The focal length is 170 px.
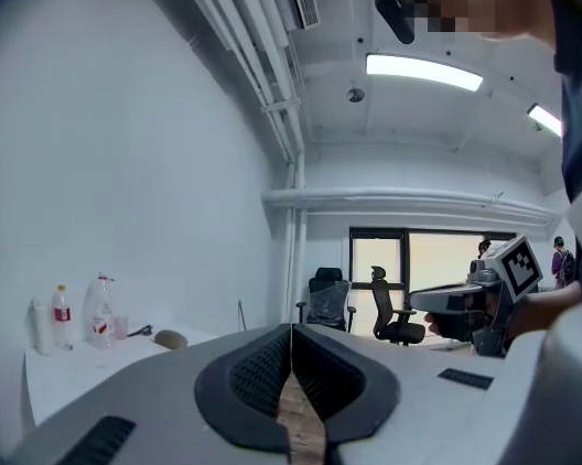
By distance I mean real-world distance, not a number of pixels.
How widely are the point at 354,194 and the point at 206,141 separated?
1.62 m

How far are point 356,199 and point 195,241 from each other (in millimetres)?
1785

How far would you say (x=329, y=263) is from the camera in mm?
2270

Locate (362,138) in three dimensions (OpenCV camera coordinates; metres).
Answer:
(1.148, -1.546, 2.406)

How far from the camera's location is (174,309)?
85.0cm

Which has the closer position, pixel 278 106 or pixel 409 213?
pixel 278 106

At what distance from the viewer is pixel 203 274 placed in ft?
3.72

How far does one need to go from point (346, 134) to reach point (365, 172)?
0.76 m

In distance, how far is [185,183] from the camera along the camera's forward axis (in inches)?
38.75

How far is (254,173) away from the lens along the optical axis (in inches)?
76.33

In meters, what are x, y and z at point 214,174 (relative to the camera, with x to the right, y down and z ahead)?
(-0.627, -0.482, 1.266)

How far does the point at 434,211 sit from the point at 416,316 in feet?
5.56

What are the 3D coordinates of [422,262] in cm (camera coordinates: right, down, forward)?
(211.9, 46.4, 223.5)

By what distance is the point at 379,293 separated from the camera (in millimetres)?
1788

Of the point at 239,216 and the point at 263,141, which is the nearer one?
the point at 239,216

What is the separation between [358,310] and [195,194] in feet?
8.23

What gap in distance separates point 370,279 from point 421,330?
1.03 m

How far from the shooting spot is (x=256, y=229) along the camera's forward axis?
78.59 inches

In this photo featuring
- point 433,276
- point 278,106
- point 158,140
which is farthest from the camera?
point 433,276

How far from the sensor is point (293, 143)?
7.455 ft

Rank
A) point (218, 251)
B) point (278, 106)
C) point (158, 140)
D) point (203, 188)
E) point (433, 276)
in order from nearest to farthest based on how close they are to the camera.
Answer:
point (158, 140) → point (203, 188) → point (218, 251) → point (278, 106) → point (433, 276)

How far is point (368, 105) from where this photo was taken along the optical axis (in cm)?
193.5
